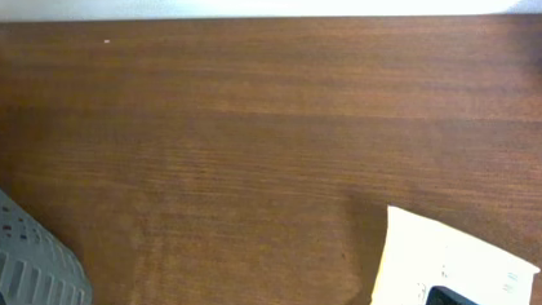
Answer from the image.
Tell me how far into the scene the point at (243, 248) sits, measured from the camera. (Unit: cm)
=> 43.0 cm
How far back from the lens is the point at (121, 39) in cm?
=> 57.7 cm
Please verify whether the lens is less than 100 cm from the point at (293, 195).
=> Yes
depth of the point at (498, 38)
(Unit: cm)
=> 52.6 cm
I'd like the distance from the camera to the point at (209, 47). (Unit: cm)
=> 55.6 cm
